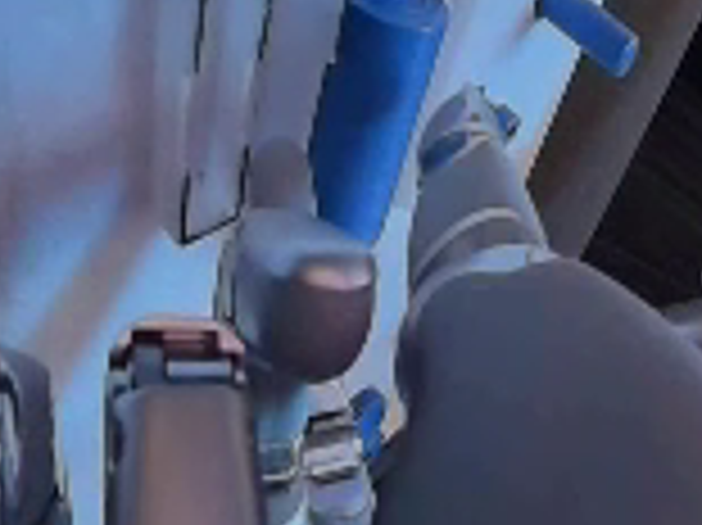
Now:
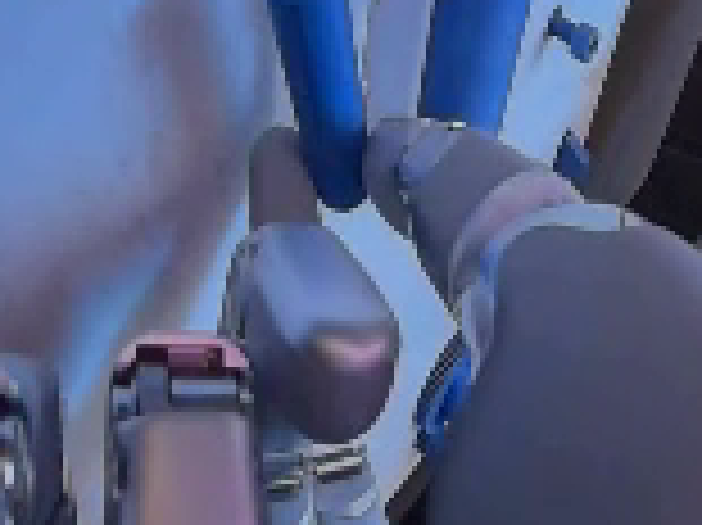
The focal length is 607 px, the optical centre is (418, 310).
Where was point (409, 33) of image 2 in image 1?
[298, 99]
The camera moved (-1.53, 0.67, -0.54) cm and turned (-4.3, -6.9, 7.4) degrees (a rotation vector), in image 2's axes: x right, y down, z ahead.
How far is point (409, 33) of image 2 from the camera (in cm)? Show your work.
In image 1: (298, 99)
Lens distortion: too large to triangulate
Estimated depth ≈ 14.4 cm
